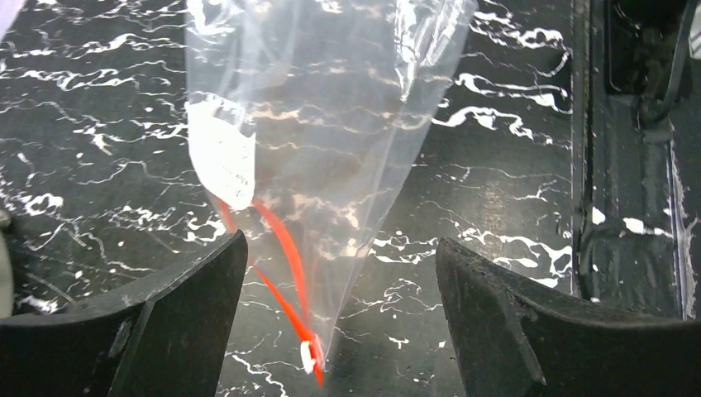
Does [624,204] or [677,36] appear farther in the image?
[677,36]

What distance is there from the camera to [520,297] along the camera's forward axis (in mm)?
84

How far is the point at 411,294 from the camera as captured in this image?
30.2cm

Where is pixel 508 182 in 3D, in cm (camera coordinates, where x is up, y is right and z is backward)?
(1.8, 15.0, -32.3)

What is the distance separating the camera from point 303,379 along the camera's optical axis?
0.290 meters

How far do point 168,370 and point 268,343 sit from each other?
0.231 metres

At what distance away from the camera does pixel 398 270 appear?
12.20 inches

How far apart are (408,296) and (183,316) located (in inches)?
9.23

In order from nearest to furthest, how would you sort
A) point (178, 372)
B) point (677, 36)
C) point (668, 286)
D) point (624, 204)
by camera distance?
point (178, 372), point (668, 286), point (624, 204), point (677, 36)

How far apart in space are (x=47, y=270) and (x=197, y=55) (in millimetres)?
276

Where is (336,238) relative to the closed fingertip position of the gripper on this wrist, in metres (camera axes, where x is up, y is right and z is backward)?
(-0.015, -0.005, -0.177)

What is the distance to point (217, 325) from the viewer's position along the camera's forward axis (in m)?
0.118

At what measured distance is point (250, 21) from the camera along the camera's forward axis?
406 millimetres

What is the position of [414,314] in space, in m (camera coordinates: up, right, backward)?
(-0.094, 0.058, -0.296)

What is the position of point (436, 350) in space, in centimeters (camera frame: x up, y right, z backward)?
(-11.9, 7.4, -28.5)

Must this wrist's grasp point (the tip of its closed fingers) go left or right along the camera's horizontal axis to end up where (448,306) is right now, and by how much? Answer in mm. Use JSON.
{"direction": "right", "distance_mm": 40}

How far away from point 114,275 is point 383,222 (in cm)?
26.2

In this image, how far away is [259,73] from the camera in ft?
1.290

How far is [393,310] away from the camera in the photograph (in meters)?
0.299

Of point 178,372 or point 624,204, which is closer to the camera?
point 178,372

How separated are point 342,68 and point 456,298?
0.322 meters

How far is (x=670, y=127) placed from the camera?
1.048 ft

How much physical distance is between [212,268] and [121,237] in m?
0.299

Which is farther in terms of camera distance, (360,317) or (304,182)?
(304,182)

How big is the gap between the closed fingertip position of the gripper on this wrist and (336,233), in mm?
179

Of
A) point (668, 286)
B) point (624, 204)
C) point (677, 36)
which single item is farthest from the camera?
point (677, 36)

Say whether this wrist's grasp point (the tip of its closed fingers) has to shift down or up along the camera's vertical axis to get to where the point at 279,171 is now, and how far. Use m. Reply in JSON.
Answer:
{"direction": "up", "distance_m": 0.049}
